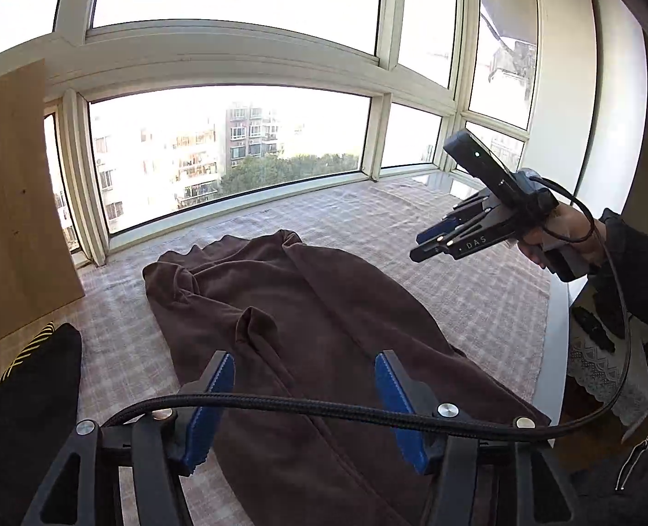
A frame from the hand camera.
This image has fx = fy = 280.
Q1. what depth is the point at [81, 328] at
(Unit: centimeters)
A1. Approximately 28.0 centimeters.

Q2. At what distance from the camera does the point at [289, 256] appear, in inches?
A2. It's about 18.1 inches away.

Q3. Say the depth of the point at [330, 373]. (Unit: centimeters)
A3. 29.9 centimeters.

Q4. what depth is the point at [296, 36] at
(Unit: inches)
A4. I'd estimate 20.4 inches.

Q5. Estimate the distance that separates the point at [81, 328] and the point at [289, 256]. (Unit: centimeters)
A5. Around 35.2 centimeters, point to point.

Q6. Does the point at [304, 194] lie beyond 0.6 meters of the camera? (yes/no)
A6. yes

